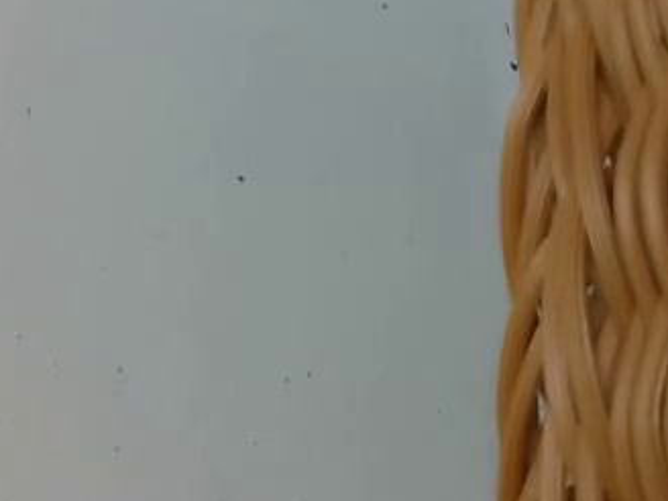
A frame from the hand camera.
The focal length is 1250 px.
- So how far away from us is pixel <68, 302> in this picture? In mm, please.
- 243 millimetres.
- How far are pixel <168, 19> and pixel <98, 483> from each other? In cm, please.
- 9.4 centimetres.
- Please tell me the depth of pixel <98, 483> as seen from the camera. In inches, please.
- 9.3 inches.
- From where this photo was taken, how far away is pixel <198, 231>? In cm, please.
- 24.8 centimetres.
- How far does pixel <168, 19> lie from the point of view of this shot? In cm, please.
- 25.5 centimetres.
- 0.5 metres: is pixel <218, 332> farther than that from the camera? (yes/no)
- No.
